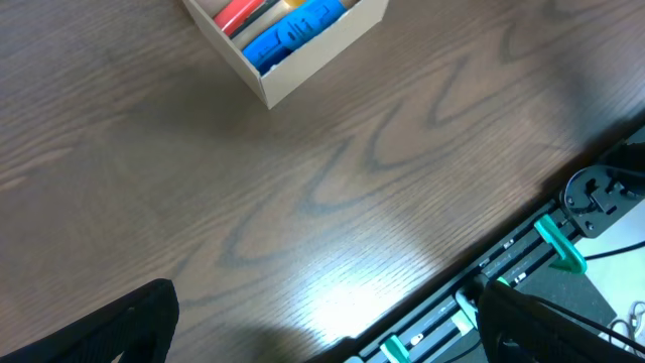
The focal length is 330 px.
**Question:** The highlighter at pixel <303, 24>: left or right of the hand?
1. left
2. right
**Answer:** 1

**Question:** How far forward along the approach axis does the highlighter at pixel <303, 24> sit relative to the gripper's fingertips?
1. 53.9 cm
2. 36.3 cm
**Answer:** 2

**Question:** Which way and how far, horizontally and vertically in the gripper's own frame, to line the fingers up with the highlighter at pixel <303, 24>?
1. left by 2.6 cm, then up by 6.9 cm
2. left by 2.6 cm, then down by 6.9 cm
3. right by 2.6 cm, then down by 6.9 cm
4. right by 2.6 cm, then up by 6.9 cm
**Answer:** 1

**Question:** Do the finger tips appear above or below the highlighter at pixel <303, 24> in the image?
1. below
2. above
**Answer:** 1

